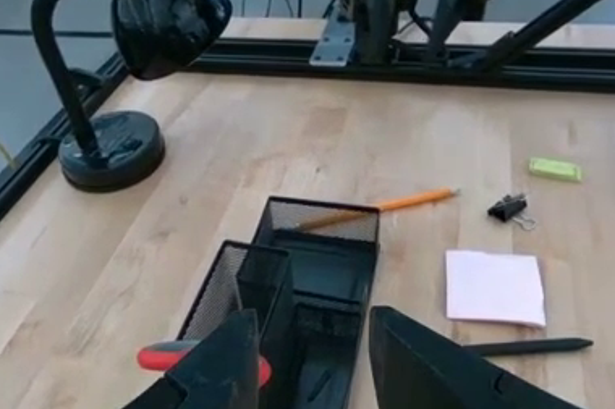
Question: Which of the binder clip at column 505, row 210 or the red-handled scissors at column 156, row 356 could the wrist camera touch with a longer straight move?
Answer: the binder clip

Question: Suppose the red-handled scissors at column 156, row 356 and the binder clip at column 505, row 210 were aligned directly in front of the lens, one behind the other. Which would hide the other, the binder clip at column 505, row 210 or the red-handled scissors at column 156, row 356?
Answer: the red-handled scissors

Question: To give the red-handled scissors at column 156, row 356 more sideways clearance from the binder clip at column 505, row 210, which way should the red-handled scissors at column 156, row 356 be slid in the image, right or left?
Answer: left

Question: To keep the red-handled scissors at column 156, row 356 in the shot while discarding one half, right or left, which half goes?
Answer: right

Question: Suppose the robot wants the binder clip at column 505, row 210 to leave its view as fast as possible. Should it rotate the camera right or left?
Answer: left

